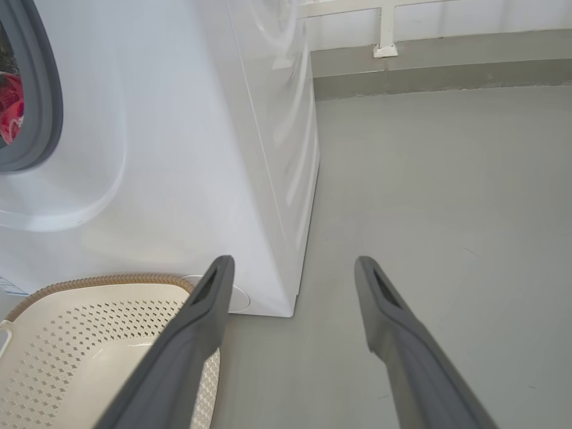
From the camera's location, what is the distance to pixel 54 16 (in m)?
0.19

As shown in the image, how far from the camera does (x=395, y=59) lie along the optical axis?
0.83m

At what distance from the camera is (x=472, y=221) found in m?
0.51

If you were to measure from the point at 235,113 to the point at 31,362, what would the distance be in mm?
446

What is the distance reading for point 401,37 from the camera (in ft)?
2.91

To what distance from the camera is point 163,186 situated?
0.27 meters

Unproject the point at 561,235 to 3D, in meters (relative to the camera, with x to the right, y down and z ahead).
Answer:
(0.426, 0.032, 0.459)

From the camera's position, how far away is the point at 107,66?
0.676 feet

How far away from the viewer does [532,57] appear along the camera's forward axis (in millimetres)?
719

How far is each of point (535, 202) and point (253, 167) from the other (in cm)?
51.8

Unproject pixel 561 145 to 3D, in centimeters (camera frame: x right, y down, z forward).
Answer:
(54.8, -13.7, 58.6)

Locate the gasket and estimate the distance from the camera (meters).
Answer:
(50,85), 0.229 meters

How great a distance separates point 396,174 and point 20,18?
58.7cm

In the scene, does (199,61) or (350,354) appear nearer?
(199,61)

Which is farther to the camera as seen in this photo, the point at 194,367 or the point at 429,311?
the point at 429,311

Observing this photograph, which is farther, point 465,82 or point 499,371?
point 465,82

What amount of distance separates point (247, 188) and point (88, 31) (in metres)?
0.15

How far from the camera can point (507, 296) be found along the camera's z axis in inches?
16.24
